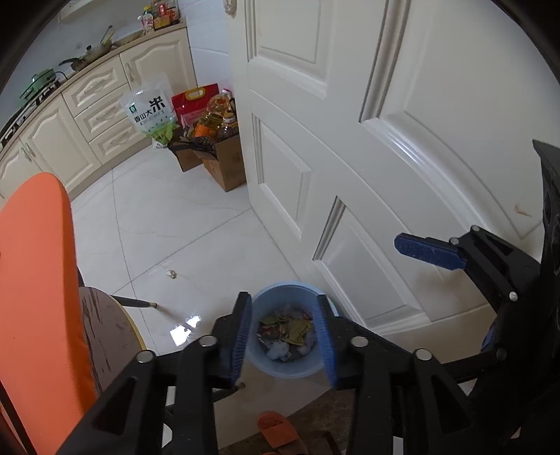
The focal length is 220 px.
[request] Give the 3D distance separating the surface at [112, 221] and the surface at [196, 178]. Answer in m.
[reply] 0.596 meters or so.
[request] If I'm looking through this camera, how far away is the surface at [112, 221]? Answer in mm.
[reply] The camera is 1049 millimeters from the surface at [112, 221].
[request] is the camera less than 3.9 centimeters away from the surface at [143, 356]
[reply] no
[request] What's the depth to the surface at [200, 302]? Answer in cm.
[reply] Around 83.7 centimeters.
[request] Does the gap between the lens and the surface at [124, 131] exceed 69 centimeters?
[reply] yes
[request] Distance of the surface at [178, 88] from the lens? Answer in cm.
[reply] I'd say 102.1 centimeters.
